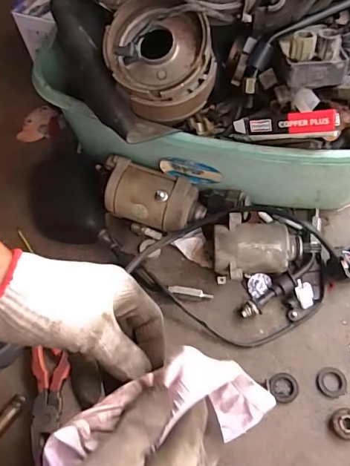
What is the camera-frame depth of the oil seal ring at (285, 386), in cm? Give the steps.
Opposite edges: (283, 372), (283, 404)
True span parallel to the image plane ≈ 3.5 cm
Span in the image = 404 - 372 = 32 px
Focal length ≈ 420 px
Depth = focal length × true span / span in the image = 420 × 3.5 / 32 = 45.9 cm
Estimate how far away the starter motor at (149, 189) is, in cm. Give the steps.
Opposite edges: (107, 181), (204, 214)
True span parallel to the image plane ≈ 12.9 cm
Span in the image = √((204 - 107)² + (214 - 181)²) = 102 px
Depth = focal length × true span / span in the image = 420 × 12.9 / 102 = 53.1 cm
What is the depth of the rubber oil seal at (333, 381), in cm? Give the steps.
Opposite edges: (315, 382), (347, 382)
True span parallel to the image plane ≈ 3.5 cm
Span in the image = 347 - 315 = 32 px
Depth = focal length × true span / span in the image = 420 × 3.5 / 32 = 45.9 cm
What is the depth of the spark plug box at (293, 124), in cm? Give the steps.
Opposite edges: (232, 126), (340, 123)
True span parallel to the image plane ≈ 10.5 cm
Span in the image = √((340 - 232)² + (126 - 123)²) = 108 px
Depth = focal length × true span / span in the image = 420 × 10.5 / 108 = 40.8 cm
